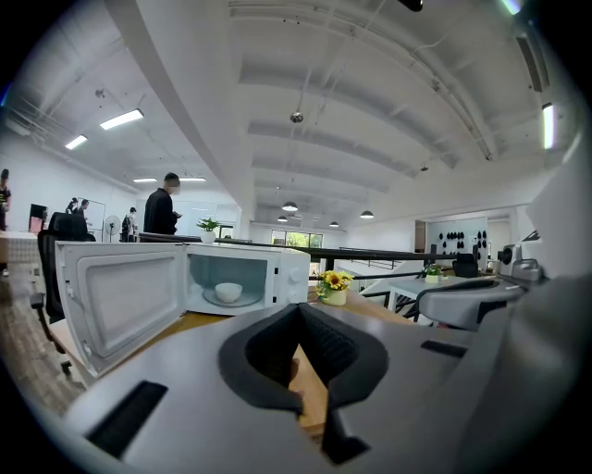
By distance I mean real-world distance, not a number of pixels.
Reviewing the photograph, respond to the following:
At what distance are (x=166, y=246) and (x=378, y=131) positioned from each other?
405.1 centimetres

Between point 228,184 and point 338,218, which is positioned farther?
point 338,218

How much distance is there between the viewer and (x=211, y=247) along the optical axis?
41.8cm

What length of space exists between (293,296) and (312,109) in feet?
10.72

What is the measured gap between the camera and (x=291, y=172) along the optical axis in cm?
450.5

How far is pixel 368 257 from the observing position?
1.07m

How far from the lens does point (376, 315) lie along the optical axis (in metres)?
0.52

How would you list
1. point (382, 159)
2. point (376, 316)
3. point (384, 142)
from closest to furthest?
point (376, 316)
point (384, 142)
point (382, 159)

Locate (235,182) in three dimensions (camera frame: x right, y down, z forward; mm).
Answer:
(-1468, -1298, 3092)

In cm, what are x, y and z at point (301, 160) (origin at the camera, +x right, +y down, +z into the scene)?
(15.3, -239.4, 407.3)

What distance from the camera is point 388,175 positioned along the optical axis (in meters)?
4.24

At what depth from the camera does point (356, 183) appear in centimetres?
474.0

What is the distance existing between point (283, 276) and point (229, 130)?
277.2 cm

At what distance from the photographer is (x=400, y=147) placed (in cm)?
286.9

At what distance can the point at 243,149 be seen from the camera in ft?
10.02

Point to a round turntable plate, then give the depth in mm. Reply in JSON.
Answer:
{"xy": [211, 298], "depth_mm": 446}

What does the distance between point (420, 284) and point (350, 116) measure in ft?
10.41

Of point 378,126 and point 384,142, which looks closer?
point 378,126
